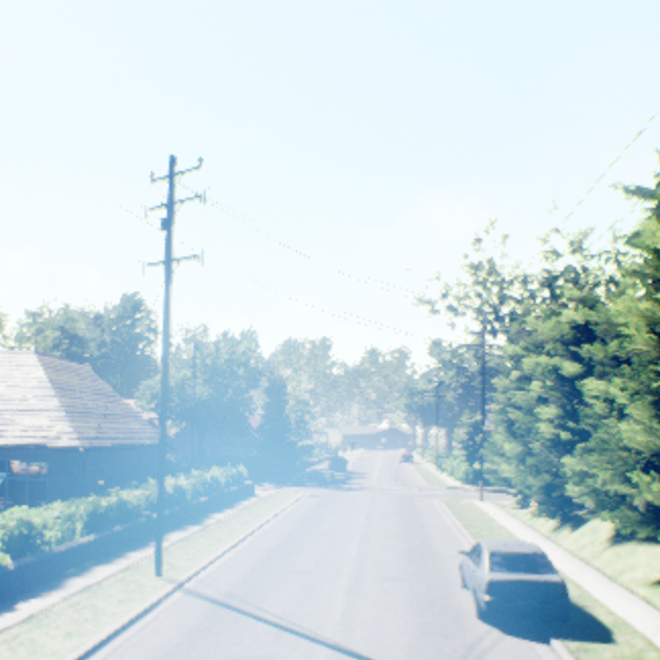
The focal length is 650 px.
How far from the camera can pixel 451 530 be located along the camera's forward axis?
97.8 ft

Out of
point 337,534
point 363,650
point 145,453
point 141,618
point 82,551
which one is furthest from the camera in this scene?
point 145,453

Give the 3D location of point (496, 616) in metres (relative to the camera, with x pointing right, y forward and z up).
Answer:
(3.61, 14.47, -6.49)

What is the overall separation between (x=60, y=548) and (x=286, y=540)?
10073 millimetres

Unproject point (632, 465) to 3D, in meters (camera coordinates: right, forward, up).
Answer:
(8.53, 19.75, -4.11)

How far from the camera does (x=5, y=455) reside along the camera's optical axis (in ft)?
80.1

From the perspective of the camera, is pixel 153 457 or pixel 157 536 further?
pixel 153 457

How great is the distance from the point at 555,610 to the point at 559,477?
17.9 metres

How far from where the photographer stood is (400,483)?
57.5 meters

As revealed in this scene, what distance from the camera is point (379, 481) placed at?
193ft

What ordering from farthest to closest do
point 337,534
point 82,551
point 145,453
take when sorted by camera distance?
point 145,453, point 337,534, point 82,551

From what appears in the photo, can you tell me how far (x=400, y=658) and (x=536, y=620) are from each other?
4532mm

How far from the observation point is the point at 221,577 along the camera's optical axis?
1791 cm

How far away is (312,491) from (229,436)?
24.8m

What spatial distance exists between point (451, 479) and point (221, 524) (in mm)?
40638

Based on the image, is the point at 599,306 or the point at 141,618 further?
the point at 599,306

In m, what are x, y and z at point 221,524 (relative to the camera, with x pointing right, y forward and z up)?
(-4.87, 27.48, -8.74)

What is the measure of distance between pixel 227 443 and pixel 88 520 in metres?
49.3

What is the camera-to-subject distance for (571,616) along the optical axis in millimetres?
15602

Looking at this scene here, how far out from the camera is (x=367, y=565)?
20781 mm

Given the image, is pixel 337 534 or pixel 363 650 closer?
pixel 363 650

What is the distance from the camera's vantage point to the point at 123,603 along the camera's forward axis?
14.2 m

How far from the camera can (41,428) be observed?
984 inches
